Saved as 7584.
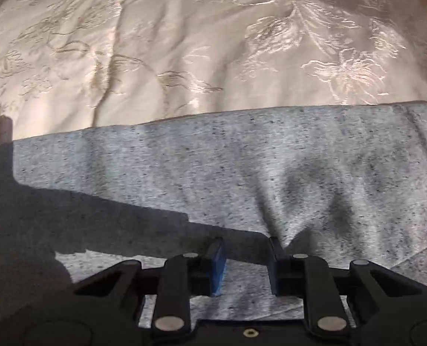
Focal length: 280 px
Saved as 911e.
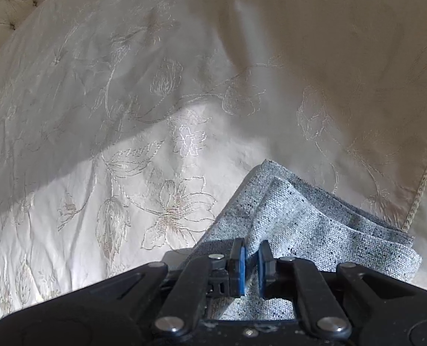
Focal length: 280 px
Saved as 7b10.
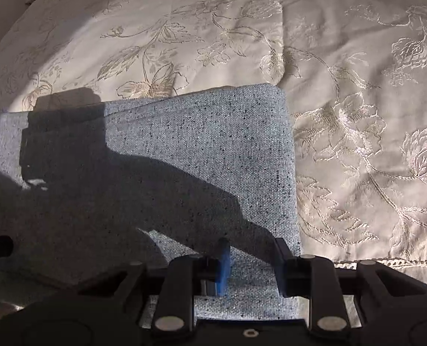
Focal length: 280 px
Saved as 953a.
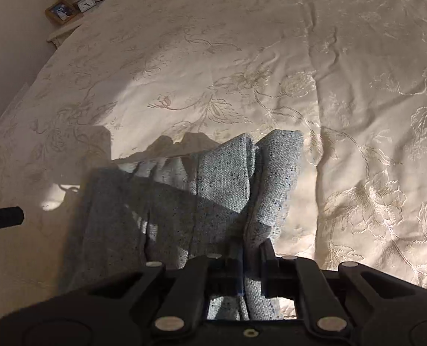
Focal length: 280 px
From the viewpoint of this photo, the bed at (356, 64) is 35.1 cm away.
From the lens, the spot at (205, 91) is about 39.7 cm away.
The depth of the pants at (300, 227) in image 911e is 16.0 cm.
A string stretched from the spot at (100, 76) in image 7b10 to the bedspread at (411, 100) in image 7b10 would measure 31.6 cm.
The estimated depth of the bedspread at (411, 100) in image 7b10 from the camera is 19.0 cm.
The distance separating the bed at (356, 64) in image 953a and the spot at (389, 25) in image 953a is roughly 17.6 cm.
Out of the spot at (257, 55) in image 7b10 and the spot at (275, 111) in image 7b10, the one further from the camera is the spot at (257, 55) in image 7b10.
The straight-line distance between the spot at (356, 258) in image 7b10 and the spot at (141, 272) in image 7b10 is 12.6 cm.
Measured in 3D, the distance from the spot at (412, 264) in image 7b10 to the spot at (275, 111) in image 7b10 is 13.1 cm.
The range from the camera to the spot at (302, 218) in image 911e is 16.3 cm.
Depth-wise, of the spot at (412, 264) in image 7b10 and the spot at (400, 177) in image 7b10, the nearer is the spot at (412, 264) in image 7b10.
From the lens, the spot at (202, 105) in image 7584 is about 19.6 cm away.
